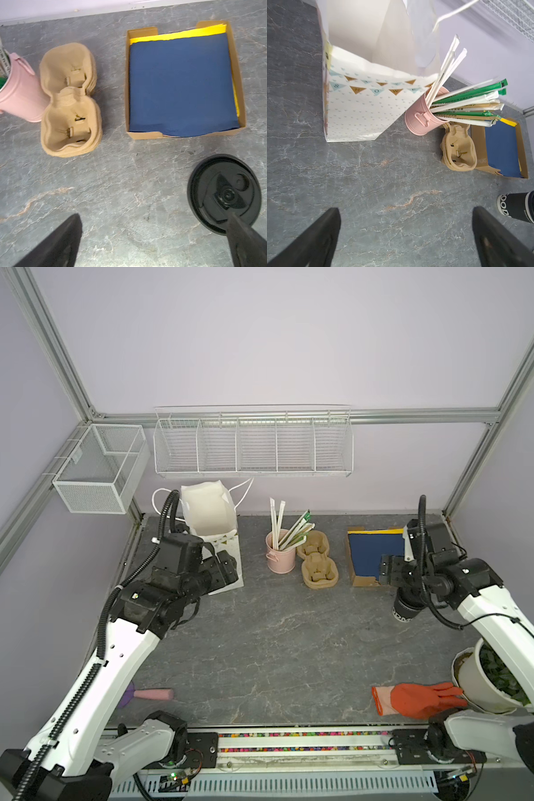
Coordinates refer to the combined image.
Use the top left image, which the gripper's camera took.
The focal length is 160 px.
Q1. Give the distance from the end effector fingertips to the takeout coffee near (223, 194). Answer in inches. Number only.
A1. 4.9

